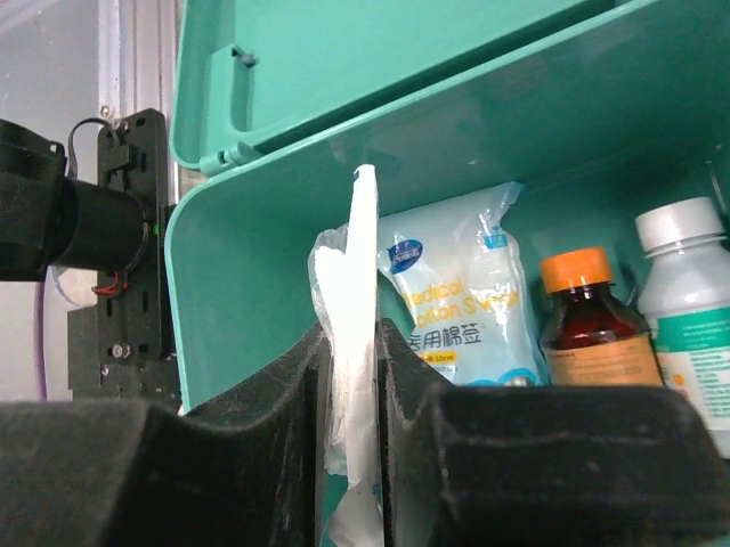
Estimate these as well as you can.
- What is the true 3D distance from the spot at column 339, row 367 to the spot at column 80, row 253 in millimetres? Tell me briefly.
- Around 256 mm.
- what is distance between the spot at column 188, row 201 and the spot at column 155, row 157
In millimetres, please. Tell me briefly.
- About 207 mm.
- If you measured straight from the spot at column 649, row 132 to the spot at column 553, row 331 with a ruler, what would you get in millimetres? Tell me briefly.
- Estimated: 93 mm.
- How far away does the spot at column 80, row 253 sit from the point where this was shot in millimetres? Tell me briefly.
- Roughly 295 mm.
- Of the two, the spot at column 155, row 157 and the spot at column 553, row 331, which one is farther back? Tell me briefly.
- Farther: the spot at column 155, row 157
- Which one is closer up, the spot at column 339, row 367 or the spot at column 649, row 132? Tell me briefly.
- It looks like the spot at column 339, row 367 is nearer.
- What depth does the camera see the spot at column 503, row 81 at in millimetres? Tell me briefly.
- 138 mm, roughly.
